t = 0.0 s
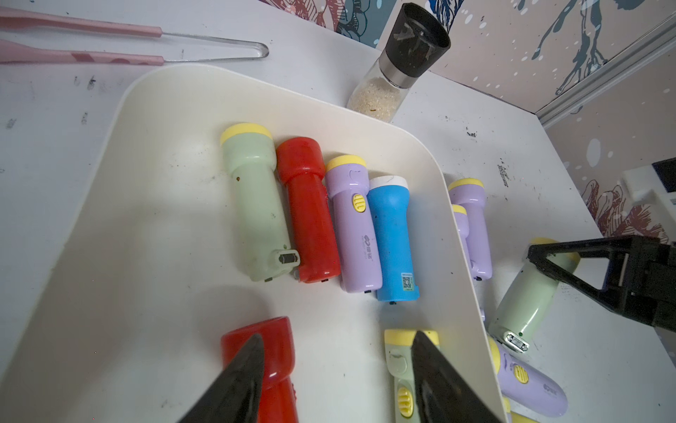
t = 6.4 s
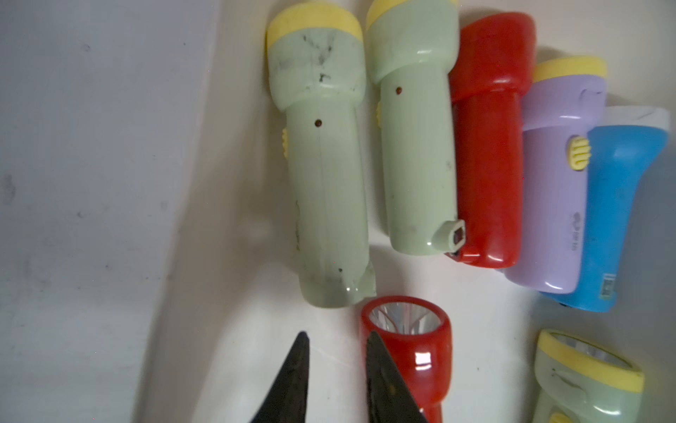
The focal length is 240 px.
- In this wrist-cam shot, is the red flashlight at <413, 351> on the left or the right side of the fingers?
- right
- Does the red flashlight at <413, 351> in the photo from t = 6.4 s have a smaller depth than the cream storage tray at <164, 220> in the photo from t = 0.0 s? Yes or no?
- yes
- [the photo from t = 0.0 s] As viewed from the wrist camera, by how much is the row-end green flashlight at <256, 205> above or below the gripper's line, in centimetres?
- 0.4 cm up
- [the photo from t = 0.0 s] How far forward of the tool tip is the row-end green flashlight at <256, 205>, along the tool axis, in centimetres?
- 10.5 cm
